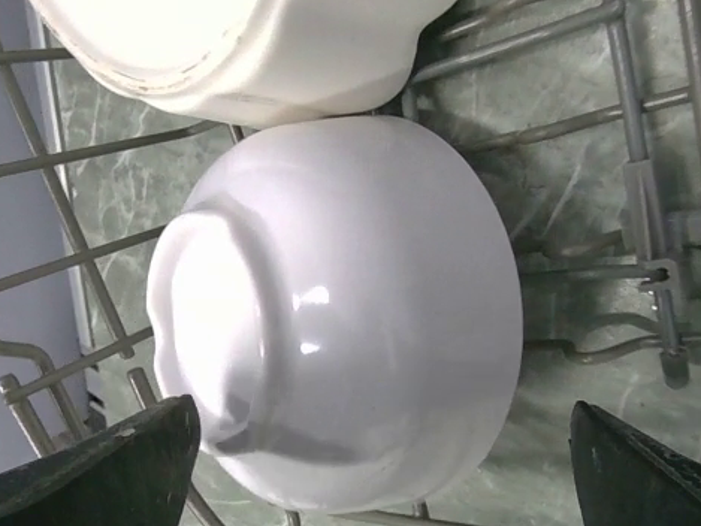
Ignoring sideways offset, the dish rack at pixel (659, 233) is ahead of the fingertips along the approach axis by 3.4 centimeters.
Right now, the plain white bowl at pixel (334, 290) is 3.6 centimeters from the gripper tips.
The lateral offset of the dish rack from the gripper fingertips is 6.4 centimeters to the right.
